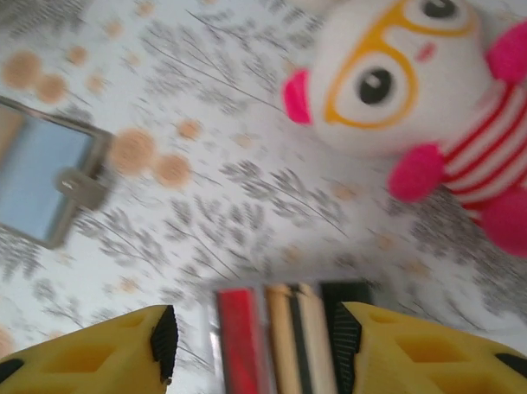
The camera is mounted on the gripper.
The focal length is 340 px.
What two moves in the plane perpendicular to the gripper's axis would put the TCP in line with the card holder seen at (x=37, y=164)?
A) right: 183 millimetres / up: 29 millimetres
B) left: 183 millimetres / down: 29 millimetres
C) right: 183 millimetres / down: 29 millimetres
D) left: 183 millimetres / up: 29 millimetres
B
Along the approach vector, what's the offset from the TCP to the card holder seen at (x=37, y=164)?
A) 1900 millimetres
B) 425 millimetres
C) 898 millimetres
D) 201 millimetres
D
